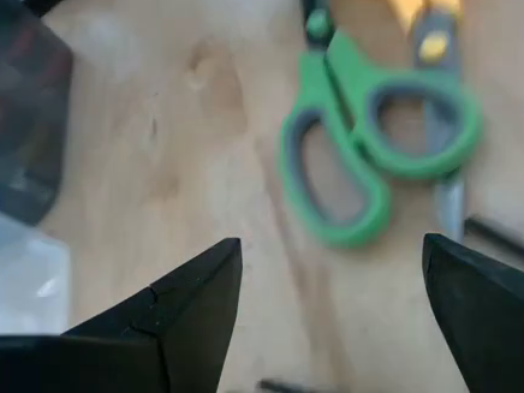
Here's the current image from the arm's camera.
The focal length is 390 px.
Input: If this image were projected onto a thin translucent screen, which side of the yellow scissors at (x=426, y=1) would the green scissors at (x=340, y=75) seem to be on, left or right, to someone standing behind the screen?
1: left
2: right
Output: 2
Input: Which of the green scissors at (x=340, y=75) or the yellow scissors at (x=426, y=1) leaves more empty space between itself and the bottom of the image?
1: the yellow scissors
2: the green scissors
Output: 1
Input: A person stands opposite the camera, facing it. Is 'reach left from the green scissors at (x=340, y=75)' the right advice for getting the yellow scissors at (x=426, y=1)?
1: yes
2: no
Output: 1
